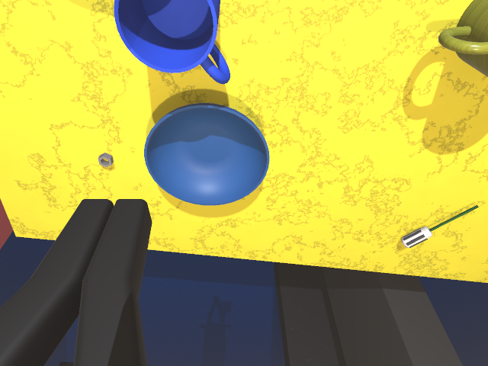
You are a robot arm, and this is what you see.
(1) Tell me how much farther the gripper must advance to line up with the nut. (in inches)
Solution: 11.0 in.
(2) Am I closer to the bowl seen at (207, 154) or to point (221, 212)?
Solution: The bowl.
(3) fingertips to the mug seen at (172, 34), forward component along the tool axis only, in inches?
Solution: 10.9 in.
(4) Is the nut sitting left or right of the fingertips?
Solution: Left.
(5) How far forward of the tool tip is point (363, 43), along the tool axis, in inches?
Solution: 11.2 in.
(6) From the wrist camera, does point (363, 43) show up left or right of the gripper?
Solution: Right.
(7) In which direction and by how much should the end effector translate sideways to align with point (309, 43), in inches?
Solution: Right 4.3 in.
